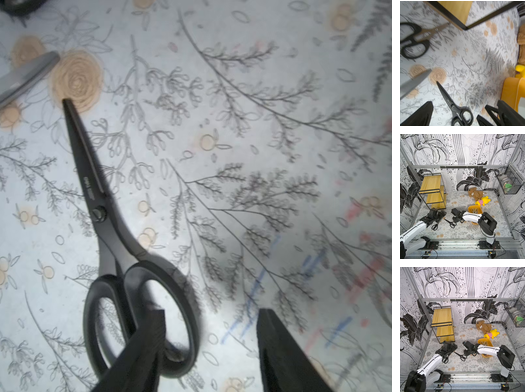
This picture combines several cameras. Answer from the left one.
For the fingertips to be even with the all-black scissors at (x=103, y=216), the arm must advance 2.1 inches.
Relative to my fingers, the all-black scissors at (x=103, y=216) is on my left.
